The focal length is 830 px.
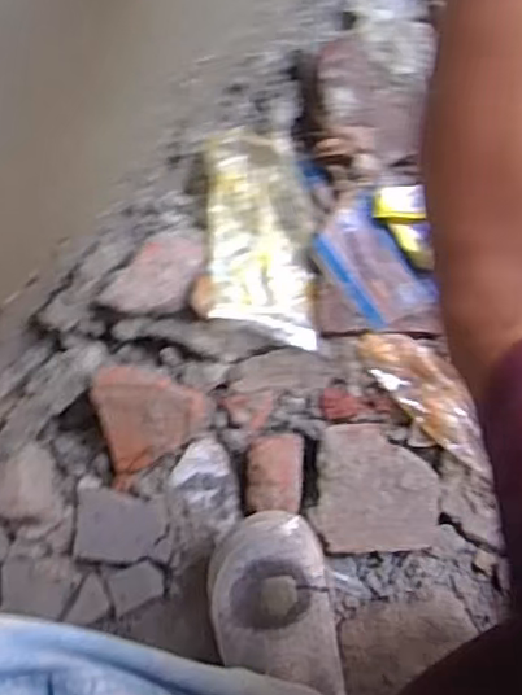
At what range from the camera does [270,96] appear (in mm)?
712

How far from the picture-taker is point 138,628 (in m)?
0.711

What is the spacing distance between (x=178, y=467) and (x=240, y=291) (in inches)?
6.42

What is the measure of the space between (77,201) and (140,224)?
5.13 inches

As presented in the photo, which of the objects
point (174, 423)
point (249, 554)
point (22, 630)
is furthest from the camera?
point (174, 423)

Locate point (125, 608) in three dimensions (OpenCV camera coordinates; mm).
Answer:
(-115, 221, 694)

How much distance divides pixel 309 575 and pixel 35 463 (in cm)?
24.9

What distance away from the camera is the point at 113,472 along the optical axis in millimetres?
722

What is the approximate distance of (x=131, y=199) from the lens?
66.1 cm

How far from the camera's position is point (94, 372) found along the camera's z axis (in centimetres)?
66.6

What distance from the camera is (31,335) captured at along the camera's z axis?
708 mm

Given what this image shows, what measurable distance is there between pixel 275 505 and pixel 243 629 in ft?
0.333

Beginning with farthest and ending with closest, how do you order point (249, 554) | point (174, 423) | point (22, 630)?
point (174, 423) > point (249, 554) > point (22, 630)

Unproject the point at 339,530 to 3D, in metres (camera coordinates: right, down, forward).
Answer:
(0.064, 0.151, 0.667)

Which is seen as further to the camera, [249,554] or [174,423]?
[174,423]

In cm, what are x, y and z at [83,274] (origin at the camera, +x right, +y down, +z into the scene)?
(-13.9, -5.7, 66.9)

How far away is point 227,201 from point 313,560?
300 millimetres

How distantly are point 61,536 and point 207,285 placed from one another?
0.812 feet

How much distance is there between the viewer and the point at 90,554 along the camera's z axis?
70.5 centimetres

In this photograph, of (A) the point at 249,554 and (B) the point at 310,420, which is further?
(B) the point at 310,420

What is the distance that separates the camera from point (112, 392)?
2.195 ft

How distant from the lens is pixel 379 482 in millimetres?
672

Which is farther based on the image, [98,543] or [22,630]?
[98,543]
